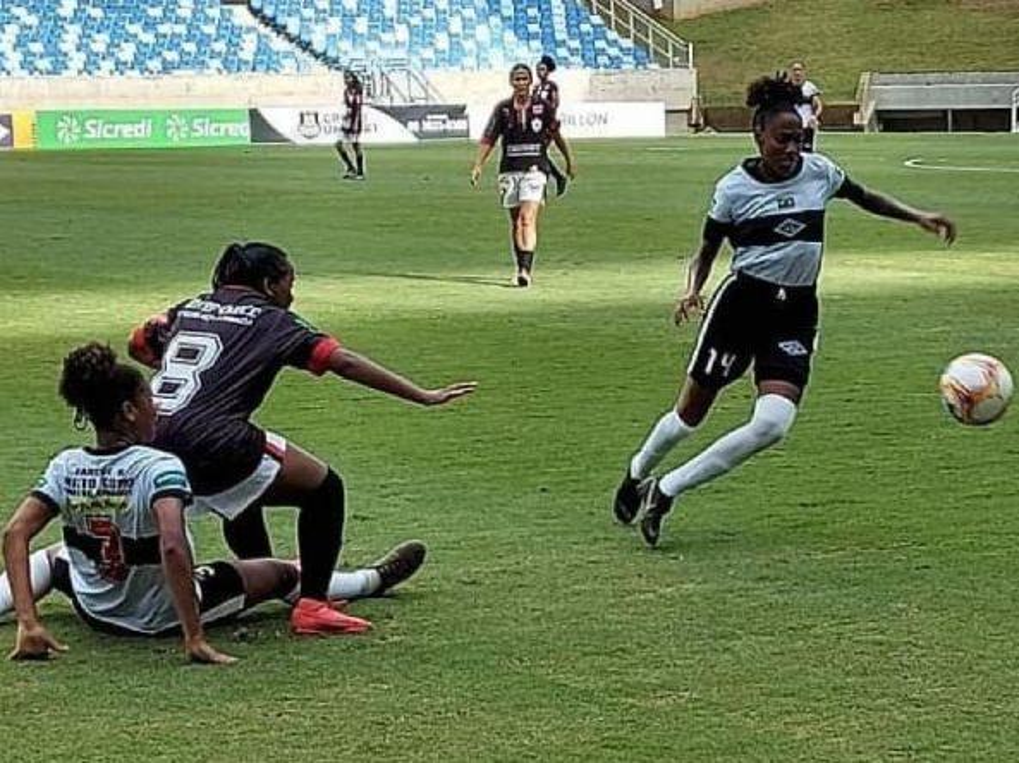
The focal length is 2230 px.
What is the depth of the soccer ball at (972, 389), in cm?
873.4
